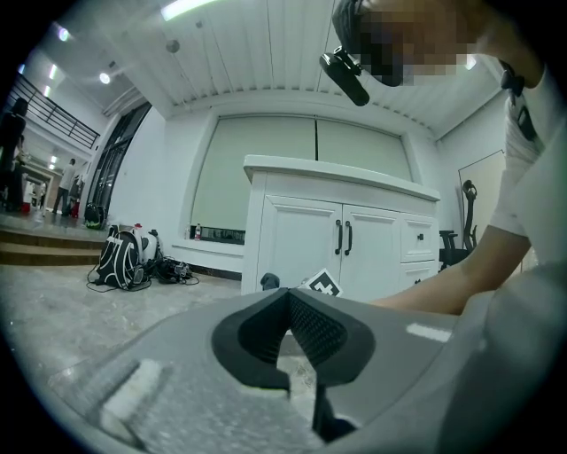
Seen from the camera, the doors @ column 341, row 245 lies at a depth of 17.2 inches.
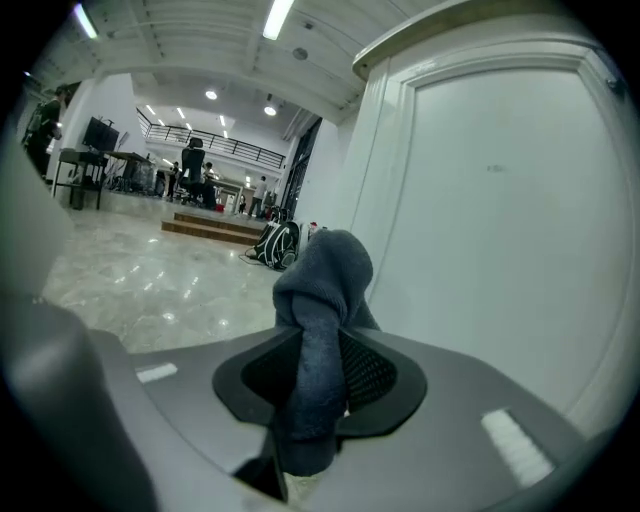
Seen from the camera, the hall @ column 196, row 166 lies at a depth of 70.2 inches.
